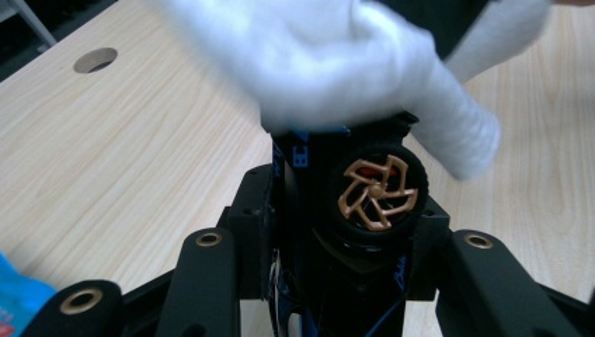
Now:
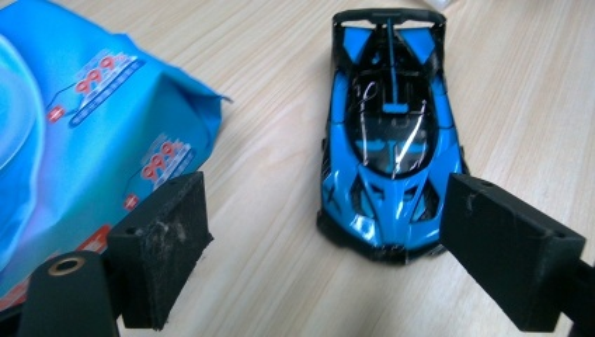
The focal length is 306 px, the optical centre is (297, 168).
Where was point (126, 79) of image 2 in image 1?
out of view
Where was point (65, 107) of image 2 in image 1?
out of view
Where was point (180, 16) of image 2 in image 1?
[69, 178]
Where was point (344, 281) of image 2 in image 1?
out of view
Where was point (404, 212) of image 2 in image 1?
out of view
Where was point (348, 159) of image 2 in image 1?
out of view
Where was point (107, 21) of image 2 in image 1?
out of view
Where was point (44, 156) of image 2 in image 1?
out of view
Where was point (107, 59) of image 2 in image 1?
out of view
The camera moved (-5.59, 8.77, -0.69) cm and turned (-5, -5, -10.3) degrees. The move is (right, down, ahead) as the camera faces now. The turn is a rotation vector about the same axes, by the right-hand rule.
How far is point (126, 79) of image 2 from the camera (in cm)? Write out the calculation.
Match in image 1: out of view, so can't triangulate
Depth ≈ 12.8 cm
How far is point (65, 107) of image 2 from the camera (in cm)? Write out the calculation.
Match in image 1: out of view, so can't triangulate
Depth ≈ 12.6 cm
